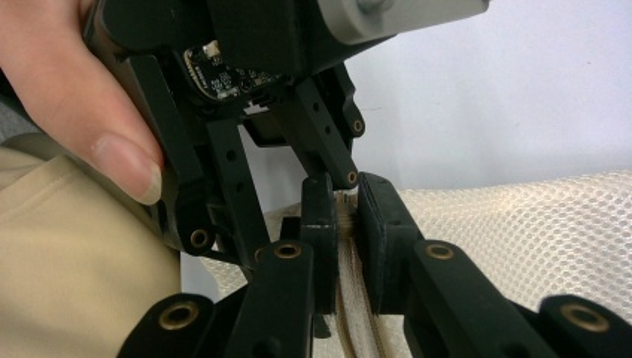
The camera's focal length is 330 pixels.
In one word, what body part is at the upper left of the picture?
Hand
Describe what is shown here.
A black gripper reaching in from the bottom closes around a zipper on cream mesh fabric, while a second black gripper with a hand beside it comes in from above, over a white surface.
the depth at the point at (346, 224) (cm)? A rough figure will do.
12 cm
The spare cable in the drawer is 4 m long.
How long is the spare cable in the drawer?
4 m long
How much distance lies between the point at (346, 224) and the surface at (184, 38), point to point (cm)? A rough figure will do.
8 cm
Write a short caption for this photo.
Black grippers hold the end of a zipper on a pale mesh bag.
Depth to the surface at (540, 78), please. In cm, please. A rough figure will do.
20 cm
